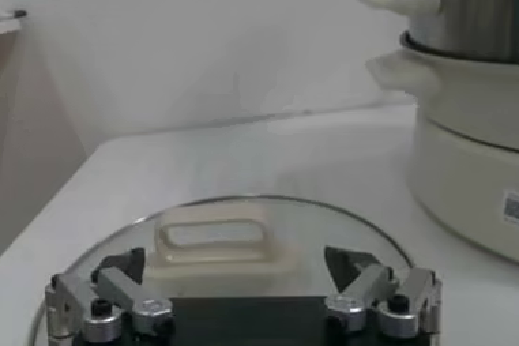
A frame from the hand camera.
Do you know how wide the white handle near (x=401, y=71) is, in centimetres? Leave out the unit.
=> 2.9
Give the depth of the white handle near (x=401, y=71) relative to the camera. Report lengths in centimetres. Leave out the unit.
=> 34.3
